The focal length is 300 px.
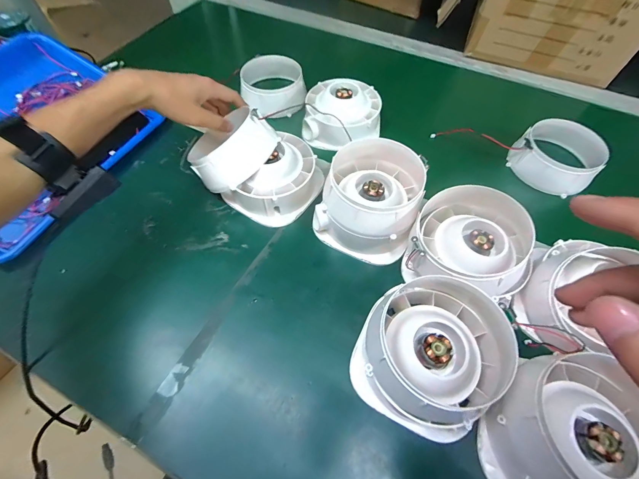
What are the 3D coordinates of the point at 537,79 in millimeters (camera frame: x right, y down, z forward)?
(445, -327, 611)

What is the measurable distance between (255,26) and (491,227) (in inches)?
36.28

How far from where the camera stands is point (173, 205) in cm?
44.3

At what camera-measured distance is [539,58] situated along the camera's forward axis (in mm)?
600

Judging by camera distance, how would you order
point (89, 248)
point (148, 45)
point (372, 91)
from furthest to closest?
point (148, 45) → point (372, 91) → point (89, 248)

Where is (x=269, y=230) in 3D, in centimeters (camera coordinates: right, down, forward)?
(-7.1, -1.3, 42.4)

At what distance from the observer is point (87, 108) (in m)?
0.291

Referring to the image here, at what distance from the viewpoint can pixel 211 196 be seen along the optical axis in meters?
0.450

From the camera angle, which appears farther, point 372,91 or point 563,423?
point 372,91

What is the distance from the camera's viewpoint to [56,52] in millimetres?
525

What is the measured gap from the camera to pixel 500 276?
294 mm

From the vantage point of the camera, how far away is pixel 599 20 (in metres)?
0.526

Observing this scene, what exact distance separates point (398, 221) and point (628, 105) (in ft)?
1.972

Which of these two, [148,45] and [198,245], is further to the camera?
[148,45]

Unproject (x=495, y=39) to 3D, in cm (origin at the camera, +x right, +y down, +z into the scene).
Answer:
(35.0, -39.8, 59.7)

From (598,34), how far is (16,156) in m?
0.869

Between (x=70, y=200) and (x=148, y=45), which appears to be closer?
(x=70, y=200)

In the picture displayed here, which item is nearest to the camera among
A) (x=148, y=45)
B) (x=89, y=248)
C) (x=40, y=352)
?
(x=40, y=352)

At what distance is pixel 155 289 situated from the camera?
0.368 m

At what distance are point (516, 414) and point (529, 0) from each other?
26.51 inches

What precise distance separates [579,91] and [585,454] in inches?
25.94

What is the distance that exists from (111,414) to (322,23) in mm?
797

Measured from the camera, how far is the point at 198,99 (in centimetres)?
38.1
